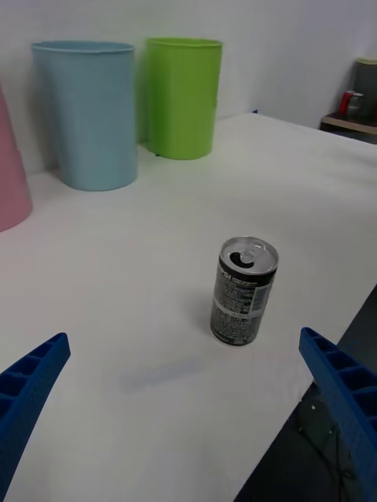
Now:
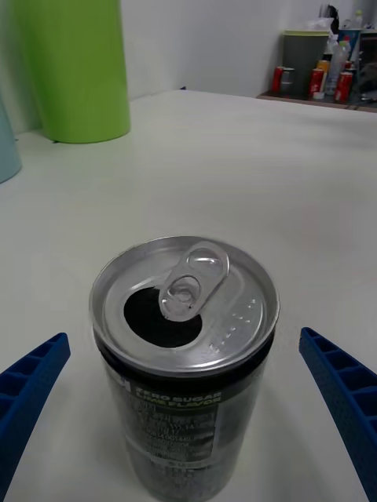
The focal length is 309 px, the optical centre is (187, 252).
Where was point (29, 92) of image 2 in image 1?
[143, 116]
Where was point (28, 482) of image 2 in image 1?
[168, 326]
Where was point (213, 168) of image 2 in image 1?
[268, 191]
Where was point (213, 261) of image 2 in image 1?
[259, 247]
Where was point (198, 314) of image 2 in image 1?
[252, 262]
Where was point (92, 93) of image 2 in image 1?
[190, 126]
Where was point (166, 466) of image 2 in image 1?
[231, 316]
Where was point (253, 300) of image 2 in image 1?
[271, 260]
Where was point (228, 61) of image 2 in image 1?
[299, 88]
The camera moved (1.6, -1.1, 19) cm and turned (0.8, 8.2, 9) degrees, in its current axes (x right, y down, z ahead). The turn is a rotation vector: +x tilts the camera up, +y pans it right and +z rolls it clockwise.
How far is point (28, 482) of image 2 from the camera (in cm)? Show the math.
Match in image 1: (168, 326)
Lens distortion: small
Without the rotation = (168, 326) rotated by (-0.8, -8.2, -9) degrees = (135, 337)
Parallax in y = 337 - 482 = -145 px
Pixels from centre = 337 - 252 = 85 px
Depth = (focal length * move down - pixels from centre * move ahead) / parallax = (309 * (-1.1) - 85 * 19) / (-145) = (-339.9 - 1615) / (-145) = -1954.9 / (-145) = 13.5 cm
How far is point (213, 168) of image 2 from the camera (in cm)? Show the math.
Match in image 1: (268, 191)
Lens distortion: small
Without the rotation = (268, 191) rotated by (-0.8, -8.2, -9) degrees = (212, 189)
Parallax in y = 189 - 168 = 21 px
Pixels from centre = 189 - 252 = -63 px
Depth = (focal length * move down - pixels from centre * move ahead) / parallax = (309 * (-1.1) - (-63) * 19) / 21 = (-339.9 - (-1197)) / 21 = 857.1 / 21 = 40.8 cm
